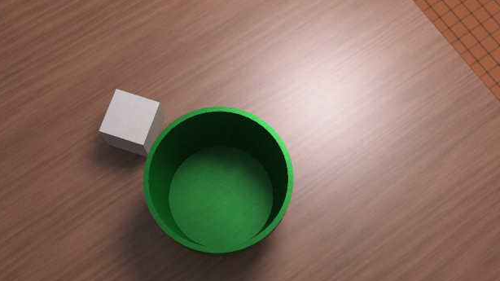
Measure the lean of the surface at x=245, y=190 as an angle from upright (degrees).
90 deg.
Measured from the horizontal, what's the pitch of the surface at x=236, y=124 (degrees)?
86 deg.
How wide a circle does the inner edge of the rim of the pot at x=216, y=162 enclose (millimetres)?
120 millimeters.
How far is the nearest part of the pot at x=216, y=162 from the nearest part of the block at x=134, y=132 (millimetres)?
18 millimeters.
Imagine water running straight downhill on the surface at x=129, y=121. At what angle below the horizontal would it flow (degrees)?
0 deg.
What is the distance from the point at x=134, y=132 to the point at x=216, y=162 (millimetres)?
87 millimeters.
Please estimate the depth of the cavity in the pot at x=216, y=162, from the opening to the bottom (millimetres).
76 millimeters.
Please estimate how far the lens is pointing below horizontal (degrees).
73 deg.
